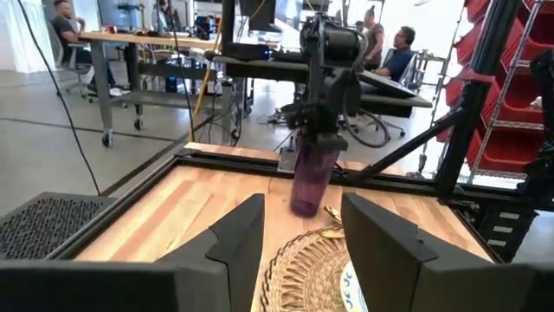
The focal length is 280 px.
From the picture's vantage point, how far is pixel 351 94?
1.614 feet

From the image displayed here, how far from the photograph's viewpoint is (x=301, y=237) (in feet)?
1.753

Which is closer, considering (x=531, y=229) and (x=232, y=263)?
(x=232, y=263)

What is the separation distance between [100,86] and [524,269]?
3396 millimetres

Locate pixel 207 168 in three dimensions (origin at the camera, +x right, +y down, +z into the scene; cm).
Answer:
(-20.1, 2.6, 78.3)

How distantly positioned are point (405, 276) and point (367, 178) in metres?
0.715

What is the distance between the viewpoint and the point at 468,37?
7.993 feet

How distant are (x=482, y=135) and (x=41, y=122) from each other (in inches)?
168.60

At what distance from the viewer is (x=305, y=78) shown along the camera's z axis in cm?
102.8

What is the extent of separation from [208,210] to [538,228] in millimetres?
973

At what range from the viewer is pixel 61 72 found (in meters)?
4.633

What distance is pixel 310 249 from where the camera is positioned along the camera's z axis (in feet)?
1.664

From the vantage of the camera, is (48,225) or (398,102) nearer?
(48,225)

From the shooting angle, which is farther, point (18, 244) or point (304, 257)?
point (18, 244)

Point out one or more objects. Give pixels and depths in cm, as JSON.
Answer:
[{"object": "purple cup", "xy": [309, 177], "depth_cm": 55.9}]

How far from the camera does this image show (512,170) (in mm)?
1809

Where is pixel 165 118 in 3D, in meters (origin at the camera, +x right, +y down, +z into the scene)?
(-1.559, -0.560, 3.840)

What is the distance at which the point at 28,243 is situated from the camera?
0.662 meters
